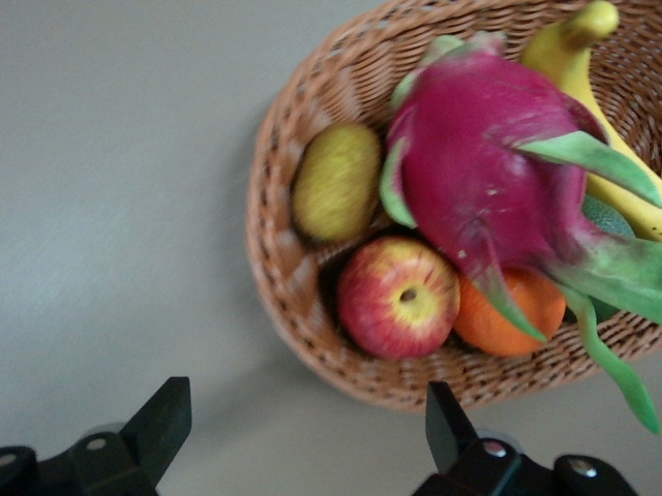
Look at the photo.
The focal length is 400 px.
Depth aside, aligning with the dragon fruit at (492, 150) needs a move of 8.4 cm to the right and 10.7 cm up.
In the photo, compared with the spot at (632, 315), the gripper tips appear lower.
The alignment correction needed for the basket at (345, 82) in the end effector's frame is 1.7 cm to the right and 15.3 cm up.
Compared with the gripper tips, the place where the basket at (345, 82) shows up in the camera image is higher.
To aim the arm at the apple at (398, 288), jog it 4.6 cm to the right and 3.7 cm up.
